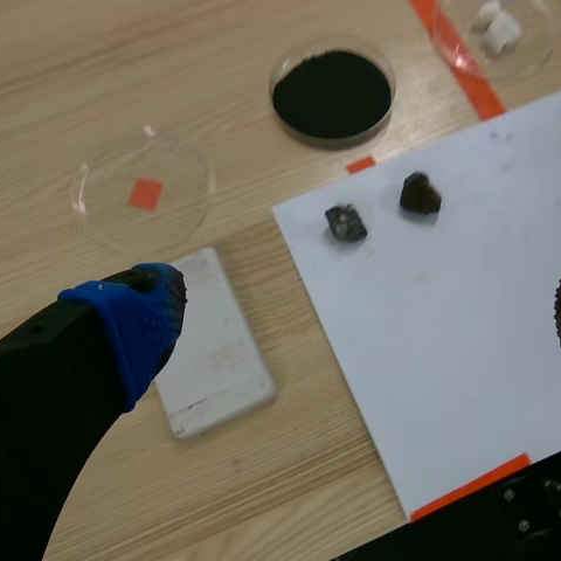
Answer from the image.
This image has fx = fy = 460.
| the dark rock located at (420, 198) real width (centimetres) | 2.4 |
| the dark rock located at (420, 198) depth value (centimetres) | 29.1 |
